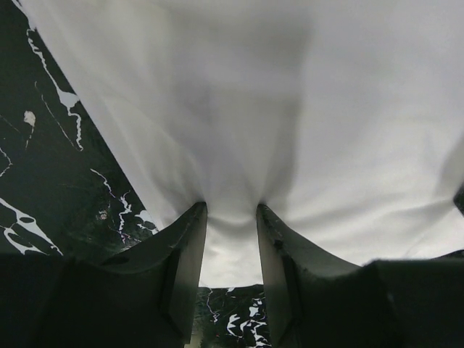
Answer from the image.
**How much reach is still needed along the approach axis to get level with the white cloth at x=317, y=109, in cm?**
0.9 cm

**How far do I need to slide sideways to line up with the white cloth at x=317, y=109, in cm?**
right by 3.5 cm

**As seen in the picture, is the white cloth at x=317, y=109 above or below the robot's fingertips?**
above

